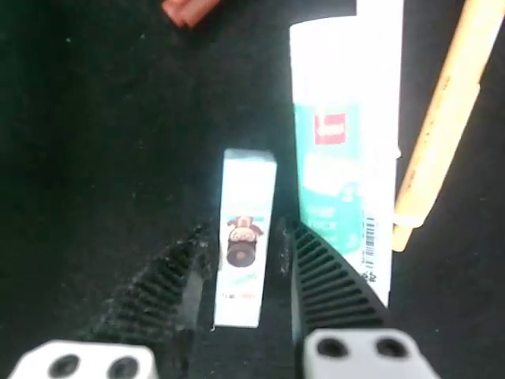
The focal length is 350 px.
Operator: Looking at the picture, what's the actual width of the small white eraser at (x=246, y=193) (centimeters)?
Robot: I'd put it at 1.6 centimeters.
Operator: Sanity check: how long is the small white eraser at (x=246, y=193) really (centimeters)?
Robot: It comes to about 6.5 centimeters.
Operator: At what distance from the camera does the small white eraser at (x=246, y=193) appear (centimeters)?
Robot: About 11.2 centimeters from the camera.
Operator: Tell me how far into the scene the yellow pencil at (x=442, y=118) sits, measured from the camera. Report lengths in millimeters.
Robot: About 113 millimeters.
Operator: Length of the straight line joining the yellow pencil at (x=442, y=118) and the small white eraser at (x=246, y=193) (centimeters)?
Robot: It comes to 6.6 centimeters.
